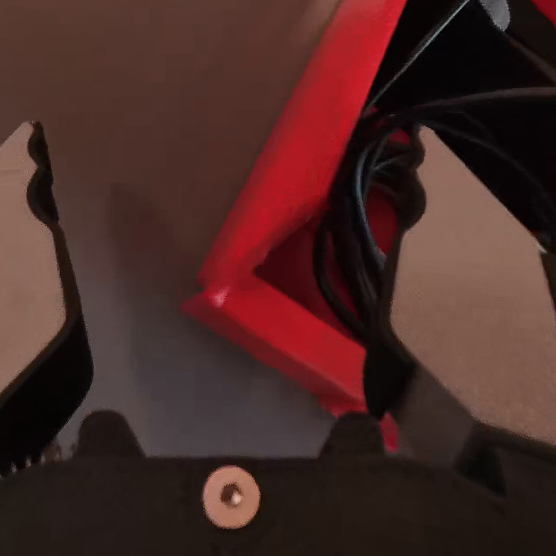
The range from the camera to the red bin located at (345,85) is 133 mm.
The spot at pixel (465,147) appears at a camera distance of 241 mm.
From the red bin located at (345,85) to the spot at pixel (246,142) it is 95 mm.
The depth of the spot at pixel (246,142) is 220 mm.
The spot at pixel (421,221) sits 96 mm from the camera.
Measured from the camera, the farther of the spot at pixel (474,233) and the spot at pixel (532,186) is the spot at pixel (532,186).
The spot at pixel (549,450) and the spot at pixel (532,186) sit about 208 mm from each other.
